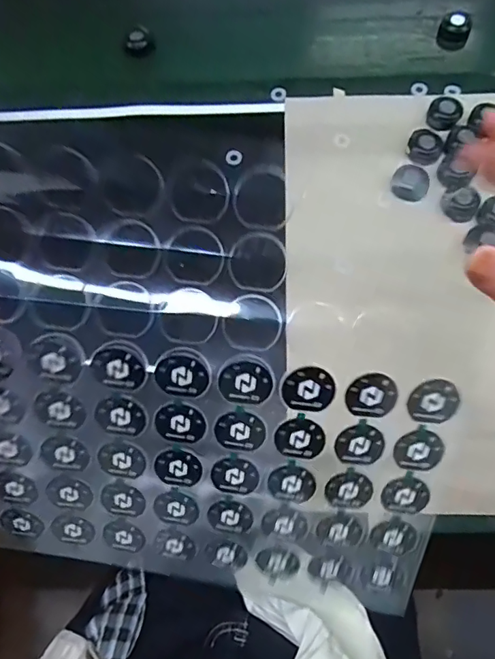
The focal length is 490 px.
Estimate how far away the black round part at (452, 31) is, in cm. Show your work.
Endpoints: (454, 11), (454, 51)
Actual size: about 4.0 cm
Size in the image = 51 - 11 = 40 px
Distance = focal length * actual size / size in the image = 490 * 4.0 / 40 = 49.0 cm
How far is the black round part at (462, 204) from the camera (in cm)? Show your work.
Endpoints: (440, 204), (480, 204)
Actual size: about 3.2 cm
Size in the image = 480 - 440 = 40 px
Distance = focal length * actual size / size in the image = 490 * 3.2 / 40 = 39.2 cm
